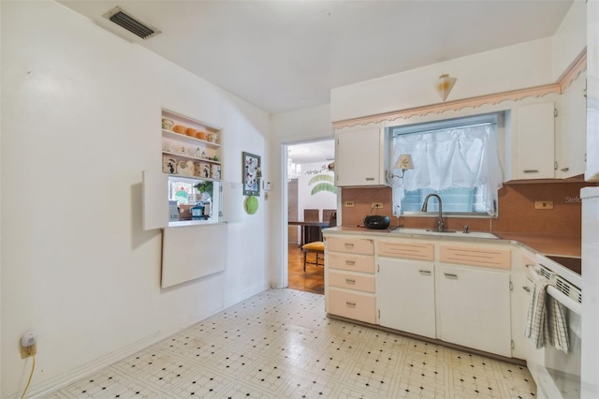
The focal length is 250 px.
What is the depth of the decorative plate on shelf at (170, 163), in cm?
234.4
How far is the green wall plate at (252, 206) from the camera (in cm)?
329.7
